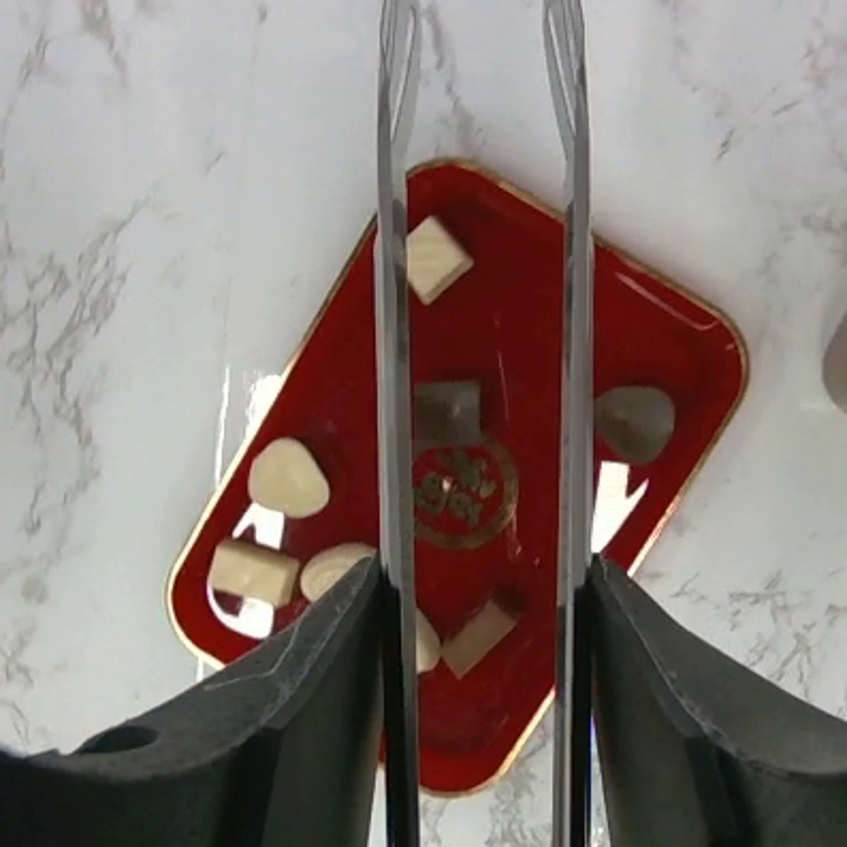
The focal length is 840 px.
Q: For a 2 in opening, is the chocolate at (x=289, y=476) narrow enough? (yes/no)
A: yes
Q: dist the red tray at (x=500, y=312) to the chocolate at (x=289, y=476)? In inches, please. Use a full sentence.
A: The vector from the red tray at (x=500, y=312) to the chocolate at (x=289, y=476) has a length of 4.5 in.
